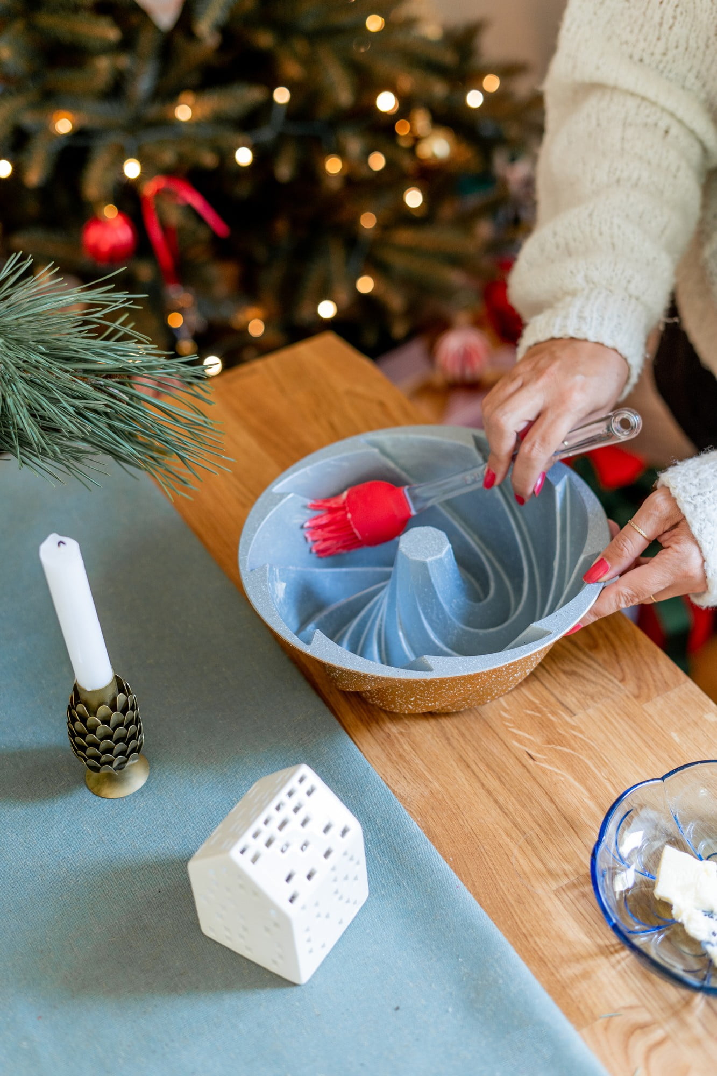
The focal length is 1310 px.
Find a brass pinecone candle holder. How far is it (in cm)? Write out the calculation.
Location: (108, 738)
Opposite edges: (98, 689), (121, 795)
Apparent span = √((121 − 98)² + (795 − 689)²) = 108 px
Real span ≈ 6.3 cm
Depth = focal length × real span ÷ apparent span = 1310 × 6.3 ÷ 108 = 76.4 cm
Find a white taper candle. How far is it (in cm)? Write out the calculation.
Location: (76, 611)
Opposite edges: (54, 535), (97, 688)
Apparent span = √((97 − 54)² + (688 − 535)²) = 159 px
Real span ≈ 8.5 cm
Depth = focal length × real span ÷ apparent span = 1310 × 8.5 ÷ 159 = 70.0 cm
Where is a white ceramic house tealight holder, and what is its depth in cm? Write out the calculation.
Location: (281, 875)
Opposite edges: (260, 963), (309, 767)
Apparent span = √((309 − 260)² + (963 − 767)²) = 202 px
Real span ≈ 10.6 cm
Depth = focal length × real span ÷ apparent span = 1310 × 10.6 ÷ 202 = 68.7 cm
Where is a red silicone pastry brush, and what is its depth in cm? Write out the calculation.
Location: (407, 501)
Opposite edges: (307, 537), (639, 417)
Apparent span = √((639 − 307)² + (537 − 417)²) = 353 px
Real span ≈ 22.9 cm
Depth = focal length × real span ÷ apparent span = 1310 × 22.9 ÷ 353 = 85.0 cm
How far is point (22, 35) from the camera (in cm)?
126.2
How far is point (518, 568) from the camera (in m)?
0.87
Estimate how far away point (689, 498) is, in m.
0.78
